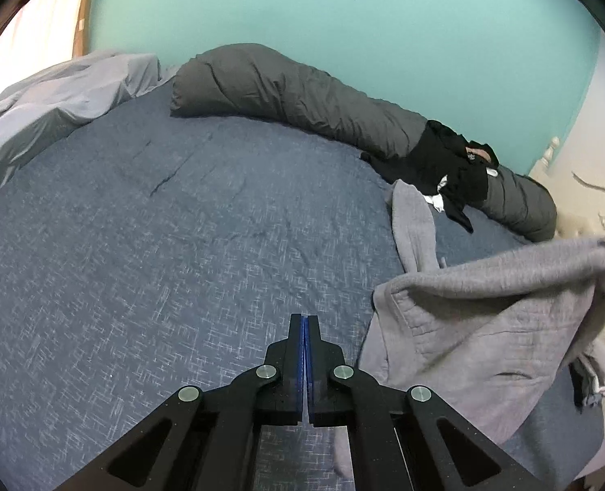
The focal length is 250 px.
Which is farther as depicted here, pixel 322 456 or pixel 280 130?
pixel 280 130

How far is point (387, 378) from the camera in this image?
0.921 ft

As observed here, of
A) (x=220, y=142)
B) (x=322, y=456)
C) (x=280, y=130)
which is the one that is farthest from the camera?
(x=280, y=130)

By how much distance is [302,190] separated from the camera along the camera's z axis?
512 mm

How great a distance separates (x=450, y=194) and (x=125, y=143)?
100.8 centimetres

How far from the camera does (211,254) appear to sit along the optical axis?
33.2 centimetres

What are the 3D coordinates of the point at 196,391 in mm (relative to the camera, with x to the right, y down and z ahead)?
(-34, 47, 65)

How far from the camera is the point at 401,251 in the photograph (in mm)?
467

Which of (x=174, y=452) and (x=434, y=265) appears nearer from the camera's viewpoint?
(x=174, y=452)

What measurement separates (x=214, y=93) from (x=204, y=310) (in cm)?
61.6

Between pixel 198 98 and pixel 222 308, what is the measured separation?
1.998 feet

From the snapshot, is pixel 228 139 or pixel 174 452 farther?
pixel 228 139

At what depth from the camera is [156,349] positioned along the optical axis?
218mm

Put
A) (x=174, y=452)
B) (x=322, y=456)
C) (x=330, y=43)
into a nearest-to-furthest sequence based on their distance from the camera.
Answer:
(x=174, y=452) → (x=322, y=456) → (x=330, y=43)

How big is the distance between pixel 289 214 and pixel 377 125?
0.512m

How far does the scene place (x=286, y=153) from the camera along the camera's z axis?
0.610m

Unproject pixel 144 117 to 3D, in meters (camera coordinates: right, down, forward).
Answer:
(-0.465, -0.385, 0.562)

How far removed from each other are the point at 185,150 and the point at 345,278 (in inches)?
17.46

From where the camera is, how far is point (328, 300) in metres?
0.339

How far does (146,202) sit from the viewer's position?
1.168 ft

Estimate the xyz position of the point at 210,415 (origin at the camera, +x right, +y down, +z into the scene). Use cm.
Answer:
(-2.8, 5.2, 6.0)

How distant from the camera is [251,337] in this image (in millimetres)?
269

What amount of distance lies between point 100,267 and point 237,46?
0.768 metres
